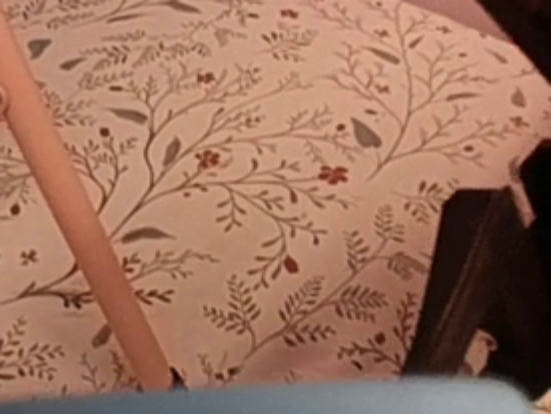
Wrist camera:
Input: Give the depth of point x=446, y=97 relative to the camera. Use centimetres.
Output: Its depth is about 48.6 centimetres.
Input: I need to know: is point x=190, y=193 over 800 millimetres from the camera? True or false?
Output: False.
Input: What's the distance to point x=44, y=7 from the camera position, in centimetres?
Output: Close to 53.4 centimetres.
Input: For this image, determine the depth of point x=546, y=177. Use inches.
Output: The camera is 7.2 inches from point x=546, y=177.
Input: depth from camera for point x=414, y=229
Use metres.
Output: It's about 0.379 metres away.
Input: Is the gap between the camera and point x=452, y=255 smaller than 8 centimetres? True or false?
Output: False.
